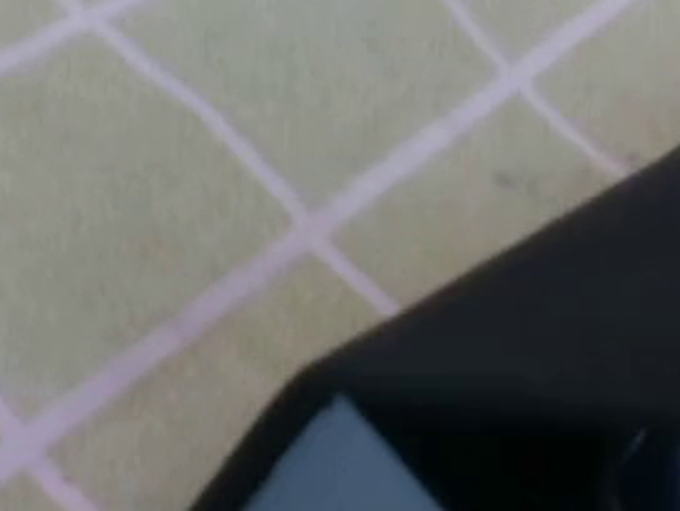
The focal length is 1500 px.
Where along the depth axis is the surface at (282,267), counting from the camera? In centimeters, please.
Looking through the camera, the surface at (282,267) is about 17.5 centimeters away.
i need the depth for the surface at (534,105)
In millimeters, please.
The estimated depth of the surface at (534,105) from the camera is 209 millimeters.
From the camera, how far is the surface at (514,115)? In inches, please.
In camera coordinates, the surface at (514,115) has a depth of 8.1 inches.
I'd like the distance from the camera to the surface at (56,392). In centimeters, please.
Along the camera's viewing axis, the surface at (56,392) is 15.4 centimeters out.
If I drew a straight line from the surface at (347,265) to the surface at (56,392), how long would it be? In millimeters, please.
The real-world distance between the surface at (347,265) and the surface at (56,392) is approximately 42 millimeters.
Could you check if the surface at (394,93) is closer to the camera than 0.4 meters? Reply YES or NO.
YES
